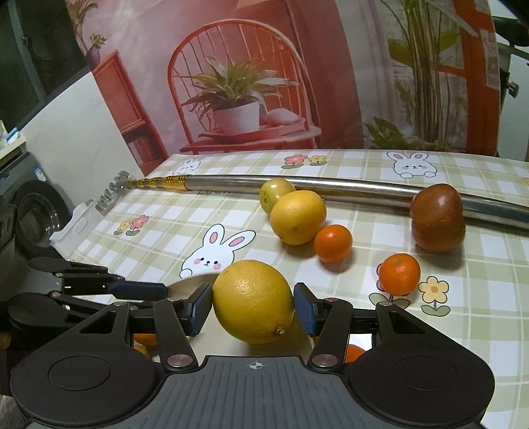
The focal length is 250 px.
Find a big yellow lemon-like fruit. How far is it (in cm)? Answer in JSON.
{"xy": [253, 301], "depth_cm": 12.3}
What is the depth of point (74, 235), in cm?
96.8
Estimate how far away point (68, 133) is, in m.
1.033
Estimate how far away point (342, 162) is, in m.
0.367
